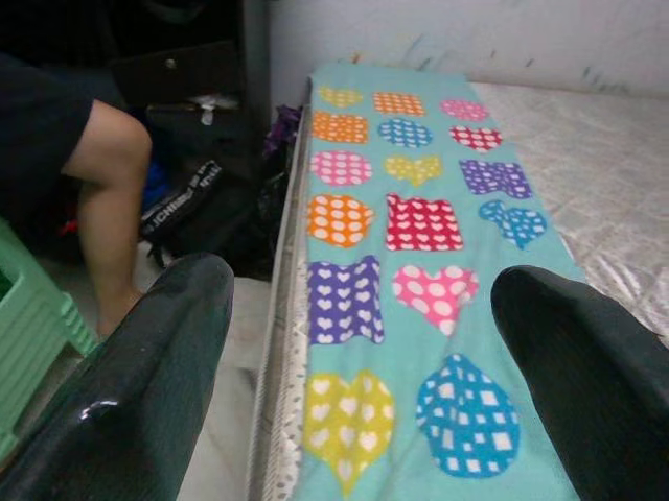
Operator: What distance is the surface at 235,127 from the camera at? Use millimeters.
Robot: 1090 mm
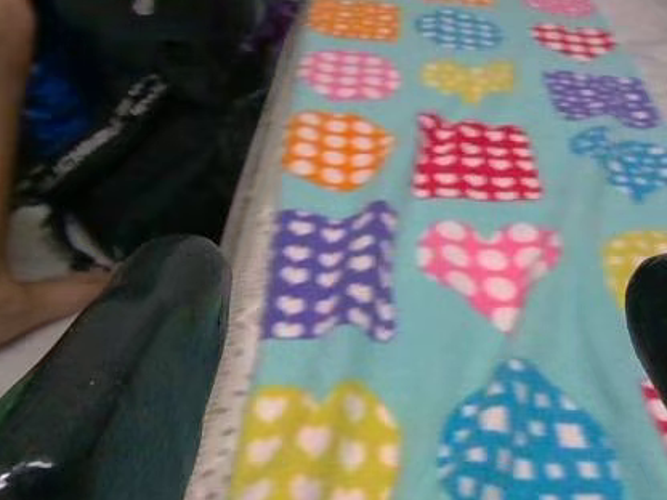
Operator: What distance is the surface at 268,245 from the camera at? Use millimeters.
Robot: 544 mm
